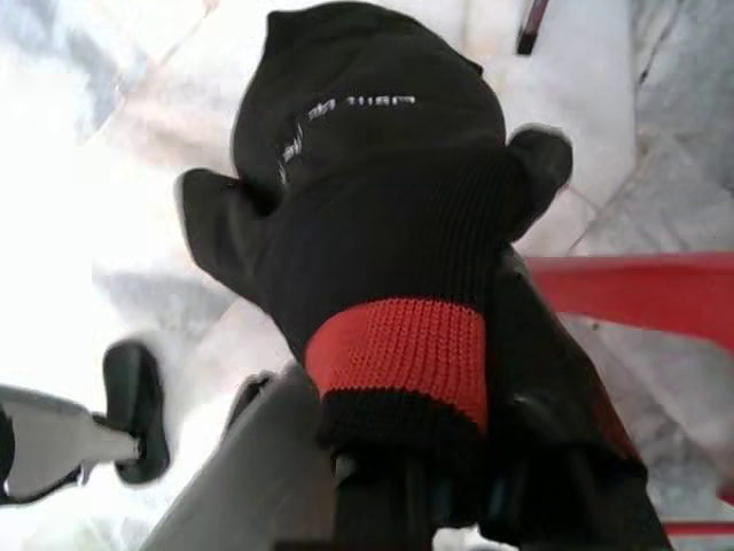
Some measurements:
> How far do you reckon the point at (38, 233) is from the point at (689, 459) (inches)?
39.5in
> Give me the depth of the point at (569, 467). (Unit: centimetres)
7.6cm
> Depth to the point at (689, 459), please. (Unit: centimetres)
68.0cm
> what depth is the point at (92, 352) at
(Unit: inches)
26.2in
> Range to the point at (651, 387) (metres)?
0.685m
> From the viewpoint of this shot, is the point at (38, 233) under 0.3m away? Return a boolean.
False
